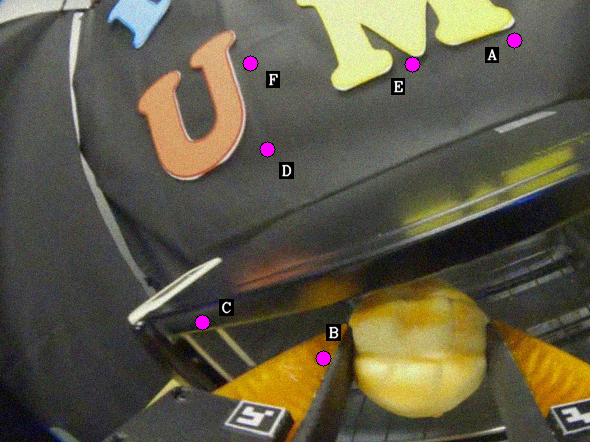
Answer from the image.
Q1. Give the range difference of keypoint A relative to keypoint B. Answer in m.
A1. 0.238

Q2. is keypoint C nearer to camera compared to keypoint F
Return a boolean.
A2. True

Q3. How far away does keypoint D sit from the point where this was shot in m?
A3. 0.584

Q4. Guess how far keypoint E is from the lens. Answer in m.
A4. 0.447

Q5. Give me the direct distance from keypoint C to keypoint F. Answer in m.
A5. 0.583

